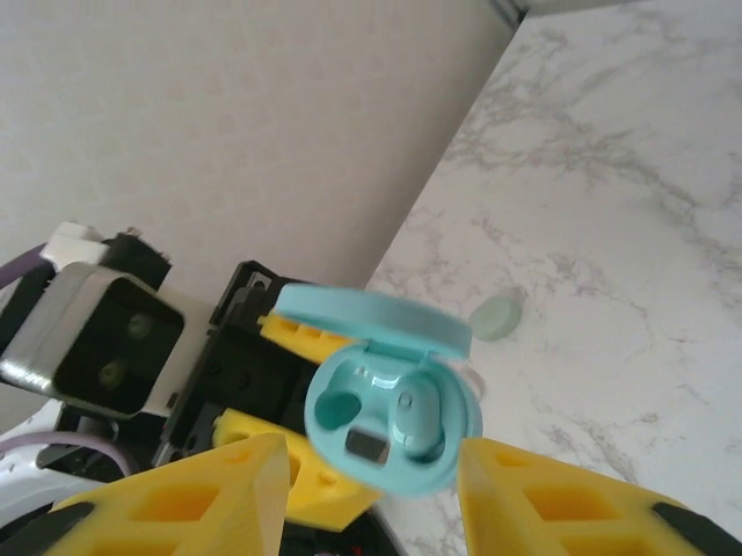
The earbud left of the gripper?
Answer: nope
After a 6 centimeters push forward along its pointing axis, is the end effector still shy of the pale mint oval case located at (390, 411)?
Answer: nope
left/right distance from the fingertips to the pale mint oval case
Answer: 0.5 centimeters to the right
